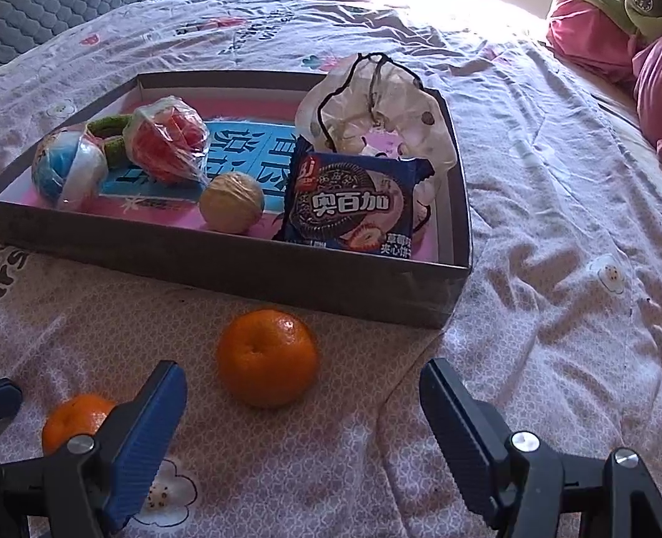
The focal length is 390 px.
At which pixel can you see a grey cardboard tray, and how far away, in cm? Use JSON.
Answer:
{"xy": [248, 268], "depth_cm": 16.2}

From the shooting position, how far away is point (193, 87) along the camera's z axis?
32.6cm

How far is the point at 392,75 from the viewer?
19.7 centimetres

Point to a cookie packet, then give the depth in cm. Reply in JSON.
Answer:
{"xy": [350, 205], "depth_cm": 16.7}

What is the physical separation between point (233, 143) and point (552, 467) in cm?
27.1

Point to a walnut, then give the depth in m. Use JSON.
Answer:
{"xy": [232, 202], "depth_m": 0.179}

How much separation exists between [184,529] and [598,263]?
263 millimetres

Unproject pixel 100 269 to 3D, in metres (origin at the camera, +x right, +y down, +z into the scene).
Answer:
(-0.122, 0.001, 0.177)

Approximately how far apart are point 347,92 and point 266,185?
3.00 inches

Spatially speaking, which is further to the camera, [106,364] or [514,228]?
[514,228]

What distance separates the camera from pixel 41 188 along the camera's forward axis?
16.9 centimetres

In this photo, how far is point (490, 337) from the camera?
6.54 inches

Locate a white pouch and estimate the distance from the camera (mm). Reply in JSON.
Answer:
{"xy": [372, 102], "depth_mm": 201}

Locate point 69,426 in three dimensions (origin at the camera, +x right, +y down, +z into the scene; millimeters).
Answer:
(-93, 58, 106)

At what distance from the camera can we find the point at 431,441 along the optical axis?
132 millimetres

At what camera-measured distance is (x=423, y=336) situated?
0.17 m

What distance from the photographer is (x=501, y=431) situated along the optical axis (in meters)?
0.08

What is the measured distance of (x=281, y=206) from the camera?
21.7 centimetres

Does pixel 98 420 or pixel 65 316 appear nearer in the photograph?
pixel 98 420

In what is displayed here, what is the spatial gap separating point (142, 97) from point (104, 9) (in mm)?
867
